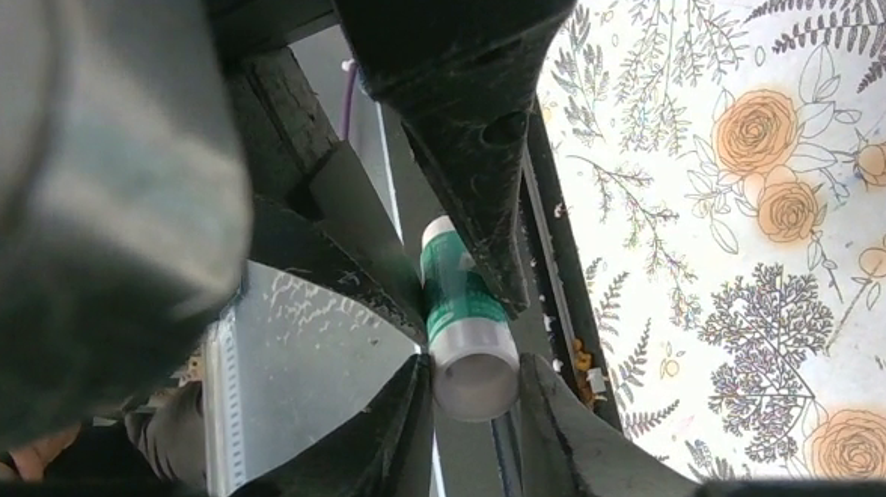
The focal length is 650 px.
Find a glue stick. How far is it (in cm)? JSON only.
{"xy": [467, 330], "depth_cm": 14.2}
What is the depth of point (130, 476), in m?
0.962
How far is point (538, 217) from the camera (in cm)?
39.8
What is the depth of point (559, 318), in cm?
37.9
